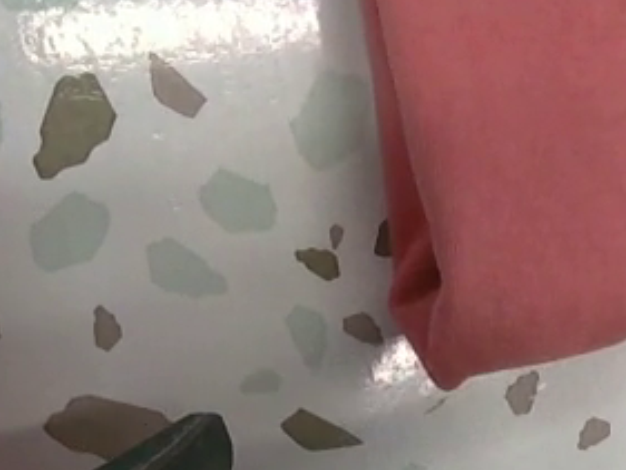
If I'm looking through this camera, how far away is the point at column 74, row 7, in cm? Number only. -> 17.2
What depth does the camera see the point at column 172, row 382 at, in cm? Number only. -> 18.1
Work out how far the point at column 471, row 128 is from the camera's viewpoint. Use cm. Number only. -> 17.2
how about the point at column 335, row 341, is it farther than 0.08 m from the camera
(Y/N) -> Y
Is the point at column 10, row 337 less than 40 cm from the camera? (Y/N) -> Y
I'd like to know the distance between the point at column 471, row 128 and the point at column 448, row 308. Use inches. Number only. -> 1.5
